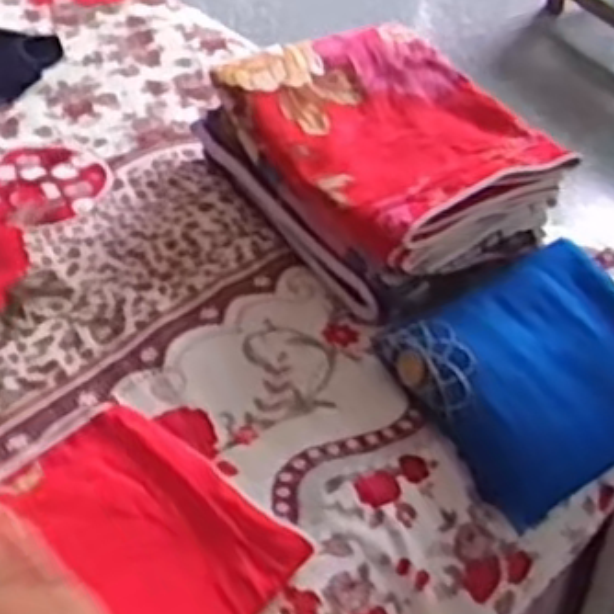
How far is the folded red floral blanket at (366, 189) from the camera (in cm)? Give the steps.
Edges: (273, 47), (491, 265)
Physical span: about 21.6 cm
Apparent span = sqrt((491 - 273)^2 + (265 - 47)^2) = 308 px
Focal length: about 1150 px
Distance = focal length * physical span / apparent span = 1150 * 21.6 / 308 = 80.6 cm
